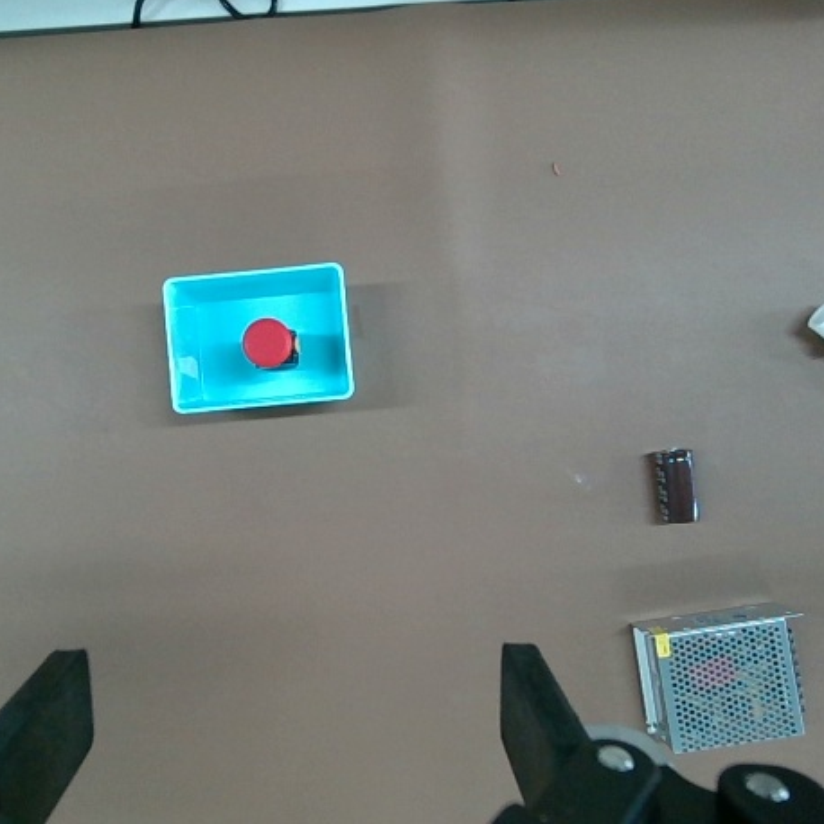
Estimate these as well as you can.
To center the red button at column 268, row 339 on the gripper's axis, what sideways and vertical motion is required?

left 48 mm, up 76 mm

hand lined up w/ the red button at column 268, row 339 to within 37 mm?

no

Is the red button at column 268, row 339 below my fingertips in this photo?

no

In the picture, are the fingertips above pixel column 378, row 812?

yes

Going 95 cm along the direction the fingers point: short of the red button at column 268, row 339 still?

no

